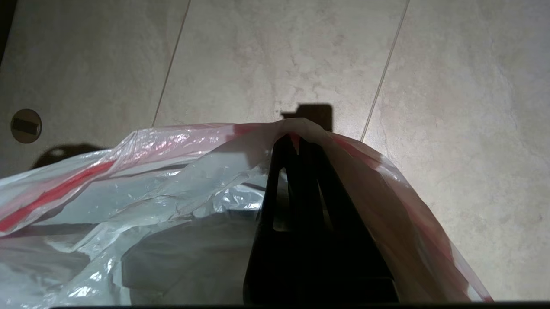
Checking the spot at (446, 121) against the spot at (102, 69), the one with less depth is the spot at (446, 121).
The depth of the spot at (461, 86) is 0.360m.
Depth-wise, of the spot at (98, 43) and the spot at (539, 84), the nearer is the spot at (539, 84).
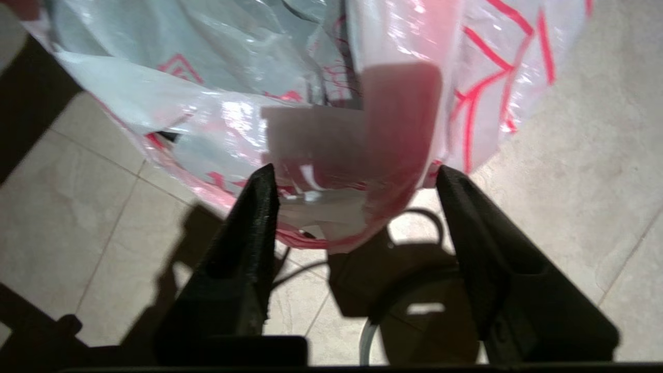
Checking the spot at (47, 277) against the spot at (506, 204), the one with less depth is the spot at (506, 204).
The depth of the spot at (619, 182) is 0.401m.
